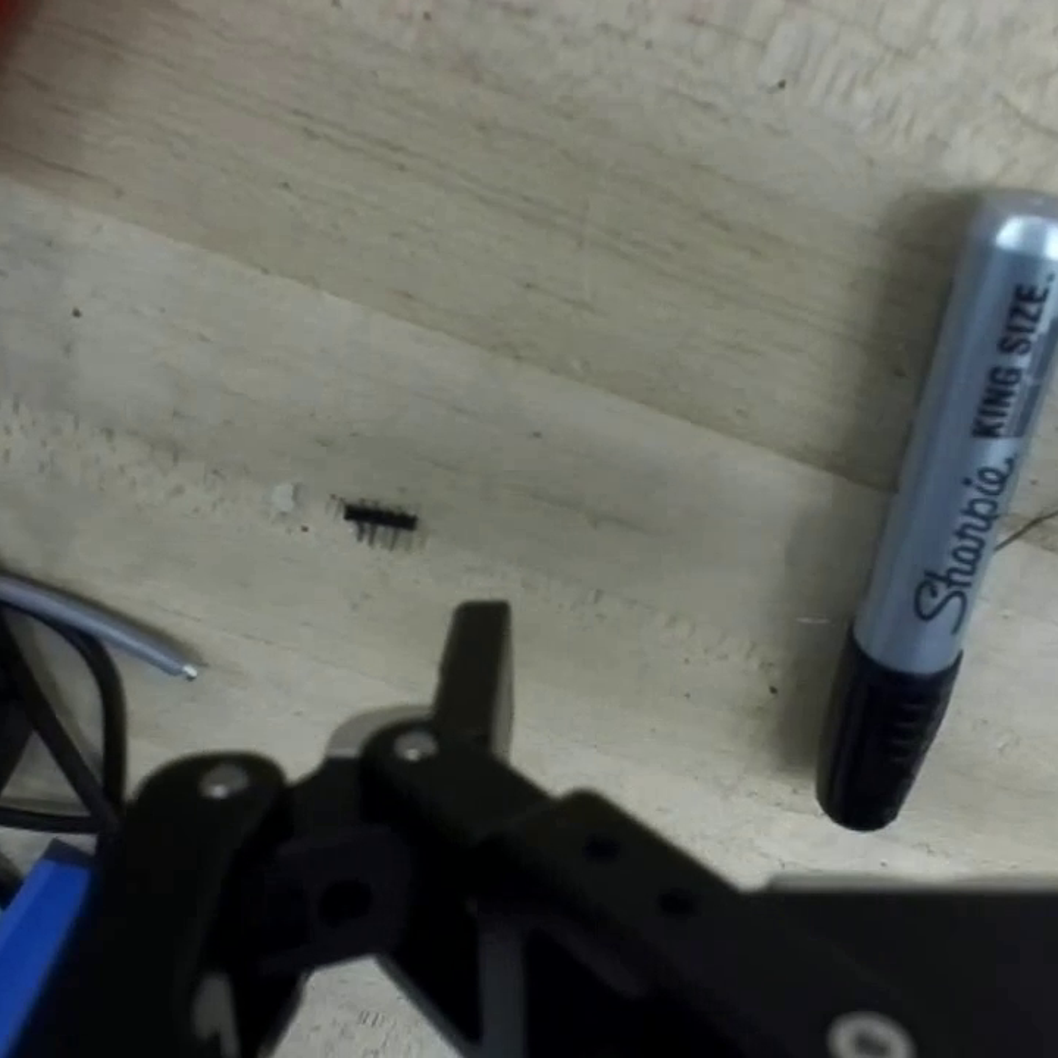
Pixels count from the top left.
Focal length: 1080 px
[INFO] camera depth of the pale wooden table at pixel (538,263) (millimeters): 194
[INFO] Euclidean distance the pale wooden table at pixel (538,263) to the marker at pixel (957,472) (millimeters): 83
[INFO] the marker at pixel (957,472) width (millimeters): 18
